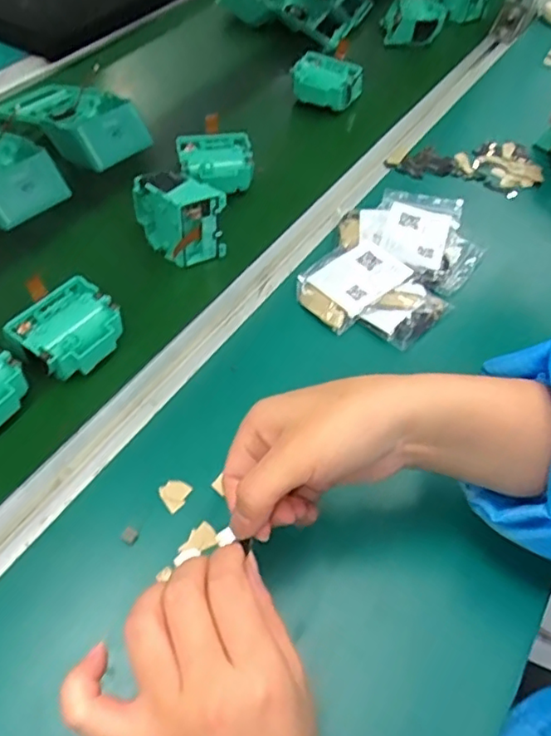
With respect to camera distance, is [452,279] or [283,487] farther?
[452,279]

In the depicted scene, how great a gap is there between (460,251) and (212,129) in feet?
0.95

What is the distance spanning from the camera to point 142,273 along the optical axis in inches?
22.41

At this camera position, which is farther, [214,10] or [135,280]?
[214,10]

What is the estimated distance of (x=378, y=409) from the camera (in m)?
0.31

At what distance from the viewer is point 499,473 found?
340mm

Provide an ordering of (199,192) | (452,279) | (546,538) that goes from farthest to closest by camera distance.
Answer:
1. (452,279)
2. (199,192)
3. (546,538)

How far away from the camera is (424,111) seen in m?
0.71

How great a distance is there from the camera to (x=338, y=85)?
690 millimetres

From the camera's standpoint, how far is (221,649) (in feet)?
0.82

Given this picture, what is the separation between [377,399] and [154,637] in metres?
0.15

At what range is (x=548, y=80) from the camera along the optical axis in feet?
2.67

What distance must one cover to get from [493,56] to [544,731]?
0.80 metres

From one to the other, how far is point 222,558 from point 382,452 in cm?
10.2

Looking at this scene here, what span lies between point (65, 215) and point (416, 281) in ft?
1.17

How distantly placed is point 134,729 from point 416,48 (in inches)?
35.14

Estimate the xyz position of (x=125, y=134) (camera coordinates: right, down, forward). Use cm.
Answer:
(-15.7, -24.4, 61.4)

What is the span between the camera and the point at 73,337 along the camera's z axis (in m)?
0.45

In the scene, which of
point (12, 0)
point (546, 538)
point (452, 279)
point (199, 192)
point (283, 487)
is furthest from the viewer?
point (12, 0)

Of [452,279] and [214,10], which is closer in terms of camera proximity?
[452,279]

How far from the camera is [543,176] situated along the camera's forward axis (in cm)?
66.5

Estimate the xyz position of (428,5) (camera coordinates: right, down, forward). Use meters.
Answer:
(0.217, -0.513, 0.832)

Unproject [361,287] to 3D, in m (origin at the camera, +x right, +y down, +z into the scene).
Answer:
(0.078, -0.072, 0.531)
